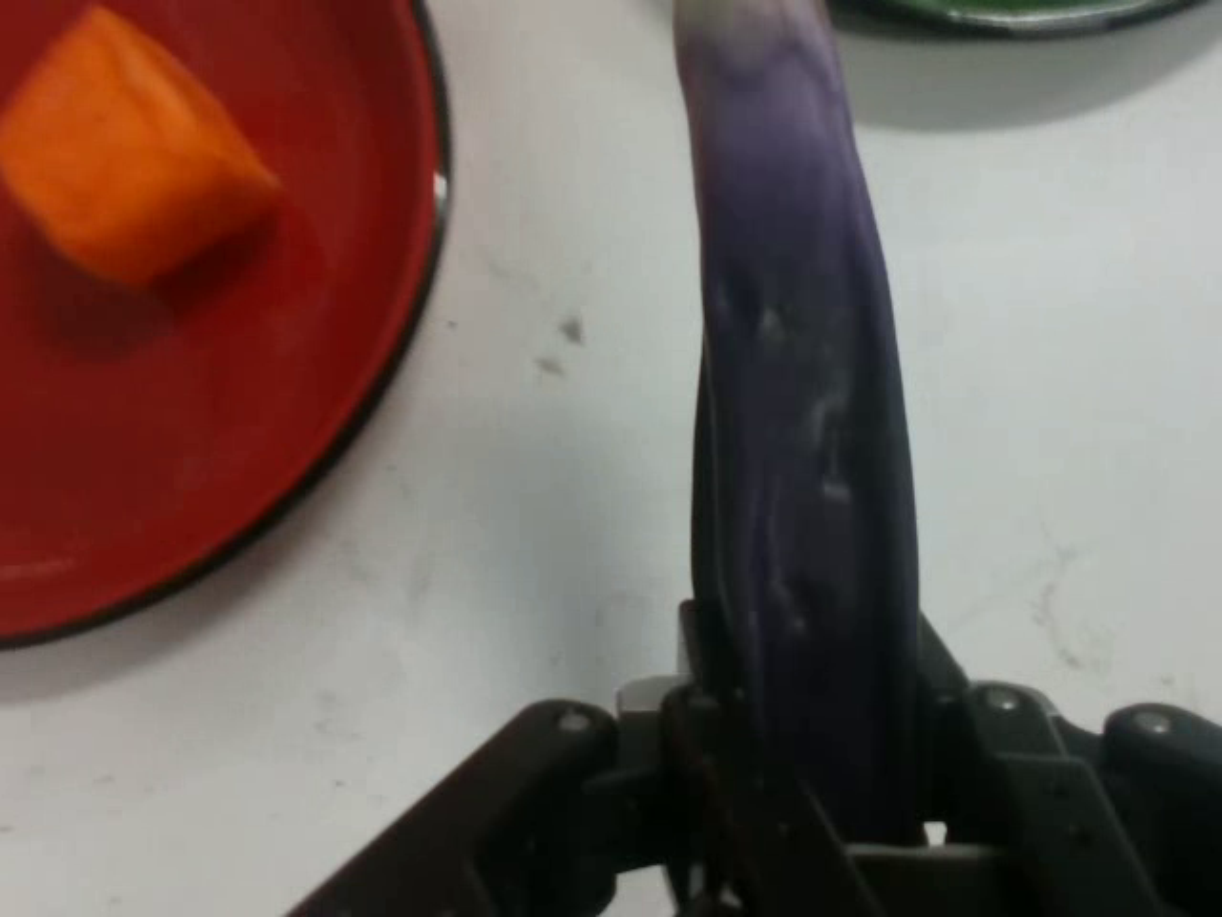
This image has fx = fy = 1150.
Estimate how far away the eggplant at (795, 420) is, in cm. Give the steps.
Actual span ≈ 2.5 cm
Edges: (711, 427), (904, 412)
Apparent span = √((904 - 711)² + (427 - 412)²) = 194 px
Distance = focal length × actual span / apparent span = 1150 × 2.5 / 194 = 14.8 cm
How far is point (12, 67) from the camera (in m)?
0.338
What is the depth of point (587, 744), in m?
0.129
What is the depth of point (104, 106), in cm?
27.0
